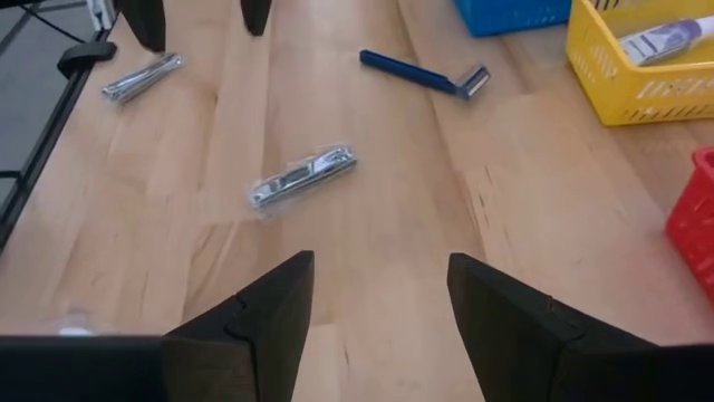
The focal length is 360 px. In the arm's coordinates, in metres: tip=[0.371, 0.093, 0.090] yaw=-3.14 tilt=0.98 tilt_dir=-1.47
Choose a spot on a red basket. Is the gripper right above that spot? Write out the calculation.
Red basket: at (690, 223)
Spot straight below the gripper: (400, 348)
Error right in the picture ≈ 0.155 m
Error up in the picture ≈ 0.052 m
Picture right, in the arm's axes = (cos(yaw), sin(yaw)) = (cos(-3.14), sin(-3.14)) = (-1.000, -0.002)
Picture up, in the arm's axes = (-sin(yaw), cos(yaw)) = (0.002, -1.000)
Move = error right × picture right + error up × picture up = 0.155 × (-1.000, -0.002) + 0.052 × (0.002, -1.000) = (-0.155, -0.052) m
New position = tip + move = (0.371, 0.093) + (-0.155, -0.052) = (0.216, 0.041) m
Distance to move = √((-0.155)² + (-0.052)²) = 0.163 m
Lined up (within 0.02 m)? 0.163 ≥ 0.02, so no
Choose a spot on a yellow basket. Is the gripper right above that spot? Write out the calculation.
Yellow basket: at (663, 93)
Spot straight below the gripper: (400, 348)
Error right in the picture ≈ 0.172 m
Error up in the picture ≈ 0.137 m
Picture right, in the arm's axes = (cos(yaw), sin(yaw)) = (cos(-3.14), sin(-3.14)) = (-1.000, -0.002)
Picture up, in the arm's axes = (-sin(yaw), cos(yaw)) = (0.002, -1.000)
Move = error right × picture right + error up × picture up = 0.172 × (-1.000, -0.002) + 0.137 × (0.002, -1.000) = (-0.172, -0.137) m
New position = tip + move = (0.371, 0.093) + (-0.172, -0.137) = (0.199, -0.044) m
Distance to move = √((-0.172)² + (-0.137)²) = 0.220 m
Lined up (within 0.02 m)? 0.220 ≥ 0.02, so no
